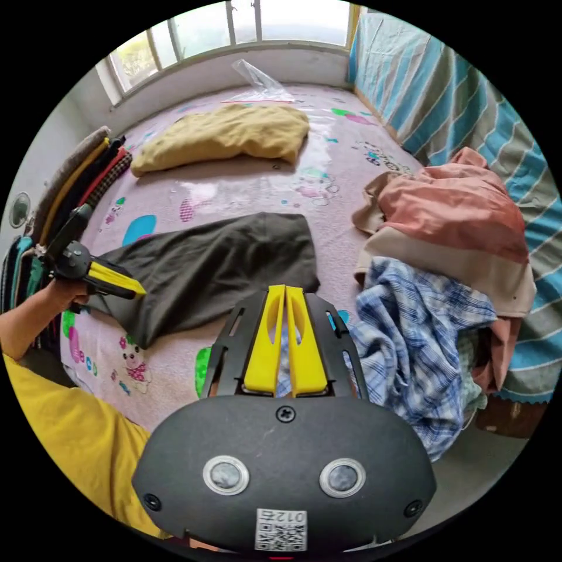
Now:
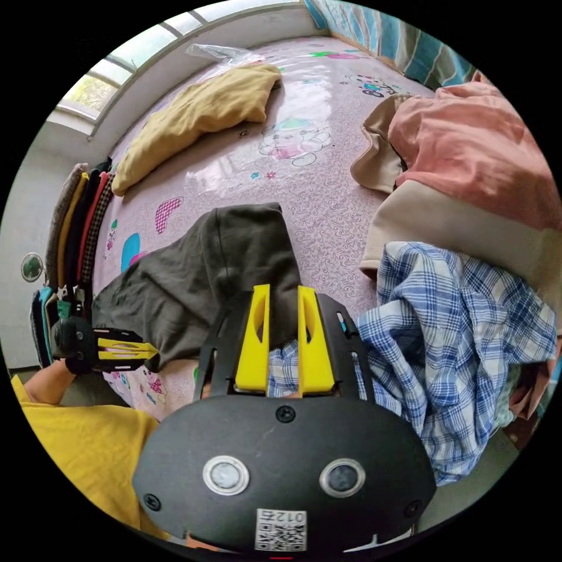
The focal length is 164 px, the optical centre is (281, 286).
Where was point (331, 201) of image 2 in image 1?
[336, 232]
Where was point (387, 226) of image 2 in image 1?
[372, 251]
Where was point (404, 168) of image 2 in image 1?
[384, 220]
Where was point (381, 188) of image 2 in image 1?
[368, 231]
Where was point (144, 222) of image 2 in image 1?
[164, 207]
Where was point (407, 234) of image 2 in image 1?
[383, 256]
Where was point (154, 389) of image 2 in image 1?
[134, 375]
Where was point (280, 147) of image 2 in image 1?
[304, 187]
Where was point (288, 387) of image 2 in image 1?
hidden
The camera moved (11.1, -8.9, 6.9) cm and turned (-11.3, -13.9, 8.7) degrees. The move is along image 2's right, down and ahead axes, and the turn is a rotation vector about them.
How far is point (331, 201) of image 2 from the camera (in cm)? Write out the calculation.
Match in image 1: (336, 232)
Lens distortion: too large to triangulate
Estimated depth ≈ 23.6 cm
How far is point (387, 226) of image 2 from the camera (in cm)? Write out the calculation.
Match in image 1: (372, 251)
Lens distortion: too large to triangulate
Estimated depth ≈ 16.5 cm
